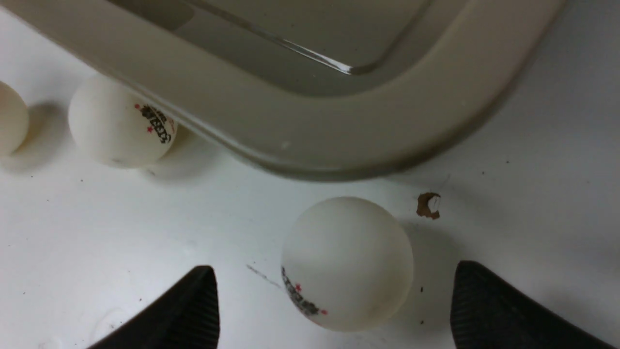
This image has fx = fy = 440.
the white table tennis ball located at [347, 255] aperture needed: 38 millimeters
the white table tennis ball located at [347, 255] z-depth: 117 millimeters
